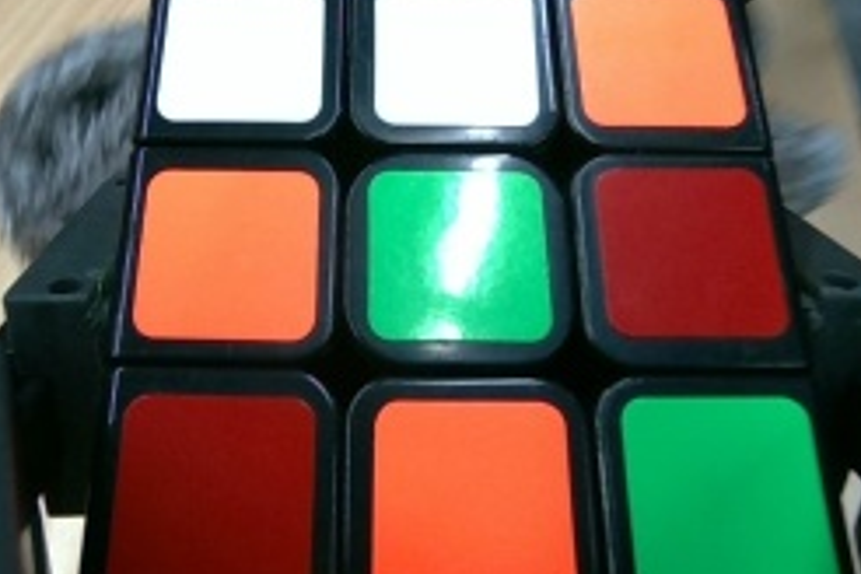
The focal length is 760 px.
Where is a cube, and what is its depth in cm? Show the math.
Pixel: (463, 302)
Edge pixels: (348, 259), (565, 259)
Size in pixels = 565 − 348 = 217 px
Actual size ≈ 2.1 cm
Distance from the camera = focal length × actual size / size in pixels = 760 × 2.1 / 217 = 7.4 cm
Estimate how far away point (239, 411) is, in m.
0.07
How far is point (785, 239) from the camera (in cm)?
7.4
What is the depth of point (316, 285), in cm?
7.4
